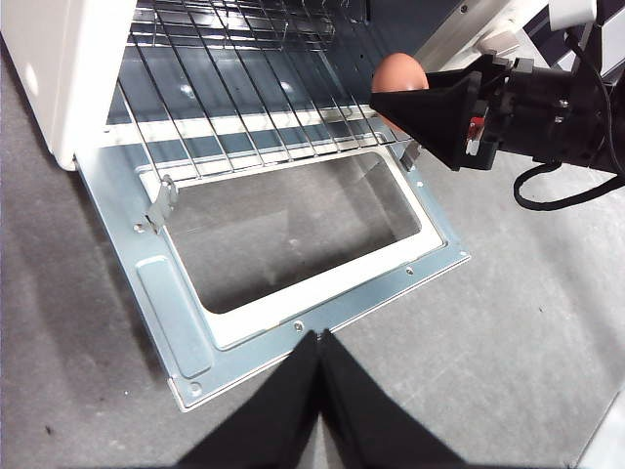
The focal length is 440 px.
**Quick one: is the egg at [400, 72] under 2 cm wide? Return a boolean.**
False

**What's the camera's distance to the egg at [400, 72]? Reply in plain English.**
The camera sees the egg at [400, 72] at a depth of 33.7 cm.

